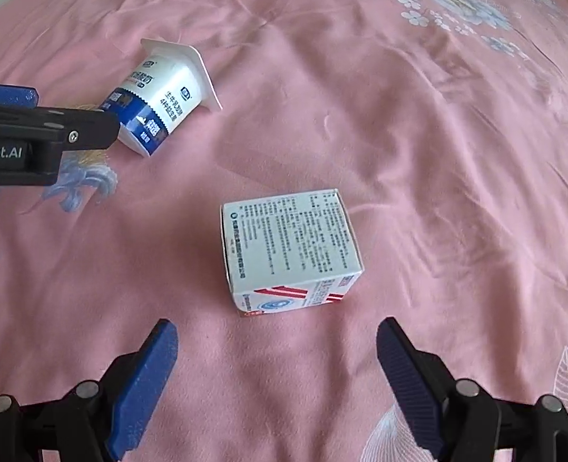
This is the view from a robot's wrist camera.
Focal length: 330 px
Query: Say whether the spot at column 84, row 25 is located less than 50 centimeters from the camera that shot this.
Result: yes
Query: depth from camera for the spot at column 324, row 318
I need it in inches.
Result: 6.5 inches
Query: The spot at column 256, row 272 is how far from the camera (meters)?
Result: 0.130 meters
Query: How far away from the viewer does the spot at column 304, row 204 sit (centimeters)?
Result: 14.6 centimeters
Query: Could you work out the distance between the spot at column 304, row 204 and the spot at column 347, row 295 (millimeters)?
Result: 58 millimeters
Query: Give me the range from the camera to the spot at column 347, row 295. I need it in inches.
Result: 6.7 inches
